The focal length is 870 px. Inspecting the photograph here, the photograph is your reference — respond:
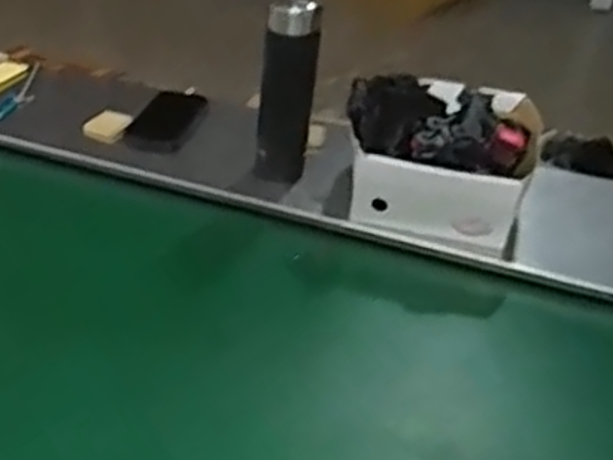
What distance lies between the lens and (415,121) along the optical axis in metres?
1.083

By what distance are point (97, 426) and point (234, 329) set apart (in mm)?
203

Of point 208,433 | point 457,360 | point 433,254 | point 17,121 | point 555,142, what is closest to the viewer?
point 208,433

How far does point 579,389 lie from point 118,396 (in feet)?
1.439

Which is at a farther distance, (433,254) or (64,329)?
(433,254)

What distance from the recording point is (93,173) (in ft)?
3.523

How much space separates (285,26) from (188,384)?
426 millimetres

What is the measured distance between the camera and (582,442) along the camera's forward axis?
2.801 ft

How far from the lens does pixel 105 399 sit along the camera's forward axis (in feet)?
2.472

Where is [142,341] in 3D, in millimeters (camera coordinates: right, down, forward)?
(-157, 107, 823)

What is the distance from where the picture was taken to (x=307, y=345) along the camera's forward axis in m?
0.913

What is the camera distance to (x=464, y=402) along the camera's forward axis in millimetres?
892

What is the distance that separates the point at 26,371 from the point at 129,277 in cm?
17.2

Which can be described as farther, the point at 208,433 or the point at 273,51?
the point at 273,51

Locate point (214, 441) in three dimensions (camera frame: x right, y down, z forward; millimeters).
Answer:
(-83, 186, 770)

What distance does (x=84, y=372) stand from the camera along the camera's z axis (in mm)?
767

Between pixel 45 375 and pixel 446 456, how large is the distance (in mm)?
374

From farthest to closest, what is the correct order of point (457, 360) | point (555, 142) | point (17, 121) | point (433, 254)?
point (555, 142) → point (17, 121) → point (433, 254) → point (457, 360)

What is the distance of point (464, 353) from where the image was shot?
943 millimetres

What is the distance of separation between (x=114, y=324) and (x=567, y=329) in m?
0.463

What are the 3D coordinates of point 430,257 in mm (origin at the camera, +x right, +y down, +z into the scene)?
(135, 31, 1044)

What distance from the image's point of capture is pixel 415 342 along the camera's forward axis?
94.9 cm

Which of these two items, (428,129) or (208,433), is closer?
(208,433)
